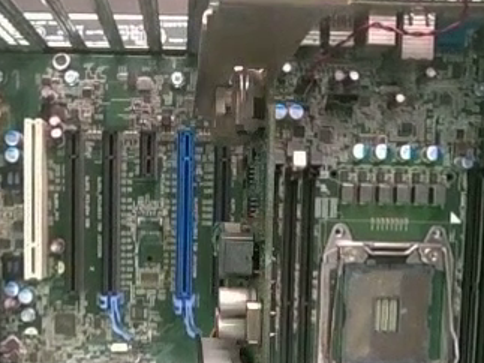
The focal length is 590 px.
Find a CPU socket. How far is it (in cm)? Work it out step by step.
Pixel: (385, 306)
Edges: (319, 313), (453, 313)
Size in pixels = 453 - 319 = 134 px
Actual size: about 7.7 cm
Depth = focal length * actual size / size in pixels = 590 * 7.7 / 134 = 33.9 cm
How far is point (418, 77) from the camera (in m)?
0.328
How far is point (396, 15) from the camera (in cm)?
29.9
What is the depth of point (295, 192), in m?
0.327
